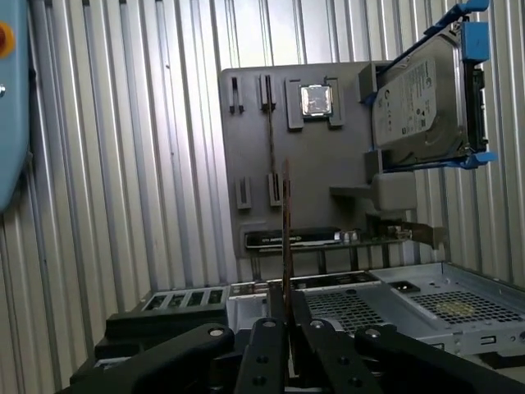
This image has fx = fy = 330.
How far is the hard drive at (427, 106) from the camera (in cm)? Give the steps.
Actual size ≈ 9.8 cm
Edge pixels: (419, 47), (436, 161)
Size in the image = √((436 - 419)² + (161 - 47)²) = 115 px
Distance from the camera = focal length × actual size / size in the image = 330 × 9.8 / 115 = 28.1 cm
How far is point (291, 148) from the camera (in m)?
0.37
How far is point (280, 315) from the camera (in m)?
0.13
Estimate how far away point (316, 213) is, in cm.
37.3
